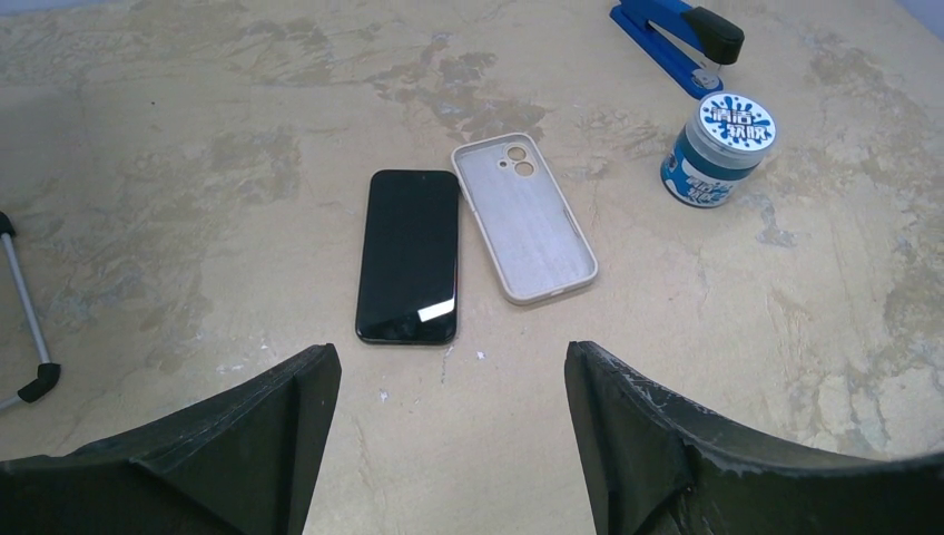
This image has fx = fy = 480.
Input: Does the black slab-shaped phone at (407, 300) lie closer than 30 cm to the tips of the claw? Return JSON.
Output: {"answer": true}
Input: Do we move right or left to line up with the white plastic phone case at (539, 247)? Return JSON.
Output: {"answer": "right"}
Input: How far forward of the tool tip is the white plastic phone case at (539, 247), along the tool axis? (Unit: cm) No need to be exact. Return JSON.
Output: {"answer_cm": 18}
